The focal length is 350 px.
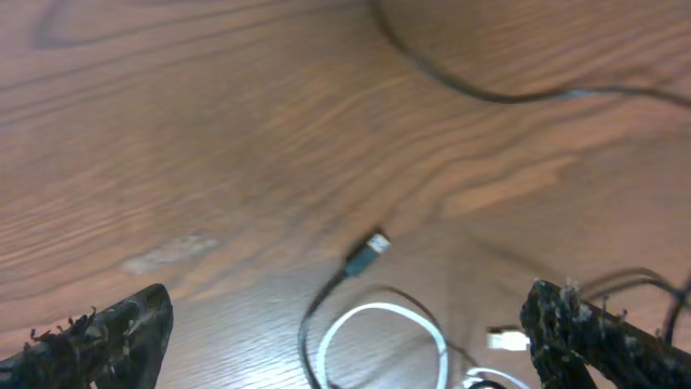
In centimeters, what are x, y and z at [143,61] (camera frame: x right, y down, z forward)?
(-17.2, -11.4, 30.1)

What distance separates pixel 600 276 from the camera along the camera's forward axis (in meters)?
0.28

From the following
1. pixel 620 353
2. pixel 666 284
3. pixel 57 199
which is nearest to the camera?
pixel 620 353

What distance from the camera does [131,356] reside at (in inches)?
3.04

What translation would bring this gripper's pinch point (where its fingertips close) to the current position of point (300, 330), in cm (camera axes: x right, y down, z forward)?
(-3.4, 7.9, 19.5)

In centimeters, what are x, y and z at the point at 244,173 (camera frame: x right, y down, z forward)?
(-8.2, -1.6, 29.5)

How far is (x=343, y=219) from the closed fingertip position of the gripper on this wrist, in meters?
0.20

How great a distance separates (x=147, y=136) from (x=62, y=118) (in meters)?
0.08

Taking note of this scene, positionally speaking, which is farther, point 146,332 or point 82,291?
point 82,291

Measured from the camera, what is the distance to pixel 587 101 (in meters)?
0.28

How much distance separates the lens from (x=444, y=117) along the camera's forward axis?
0.29m

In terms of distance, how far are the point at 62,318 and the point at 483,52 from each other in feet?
1.39

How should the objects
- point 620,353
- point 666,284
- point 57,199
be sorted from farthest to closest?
point 57,199, point 666,284, point 620,353

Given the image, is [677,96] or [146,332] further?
[677,96]

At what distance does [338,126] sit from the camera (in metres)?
0.29

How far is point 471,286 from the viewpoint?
0.28 meters

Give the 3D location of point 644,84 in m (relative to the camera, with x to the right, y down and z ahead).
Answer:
(0.245, -0.088, 0.281)

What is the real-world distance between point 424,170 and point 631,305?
19.6 centimetres

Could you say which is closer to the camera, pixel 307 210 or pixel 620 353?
pixel 620 353

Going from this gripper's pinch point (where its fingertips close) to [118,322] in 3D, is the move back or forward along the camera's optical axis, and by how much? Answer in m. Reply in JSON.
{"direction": "back", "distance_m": 0.023}

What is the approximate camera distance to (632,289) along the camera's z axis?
0.28 meters

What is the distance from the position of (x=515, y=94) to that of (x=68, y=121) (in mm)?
382

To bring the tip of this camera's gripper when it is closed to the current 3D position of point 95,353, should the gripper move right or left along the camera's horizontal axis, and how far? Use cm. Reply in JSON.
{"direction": "left", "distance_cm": 4.6}

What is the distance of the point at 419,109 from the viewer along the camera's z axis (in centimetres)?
28.9

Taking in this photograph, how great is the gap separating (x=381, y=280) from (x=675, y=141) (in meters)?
0.26

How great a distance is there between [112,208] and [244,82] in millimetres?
156

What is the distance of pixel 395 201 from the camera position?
0.946ft
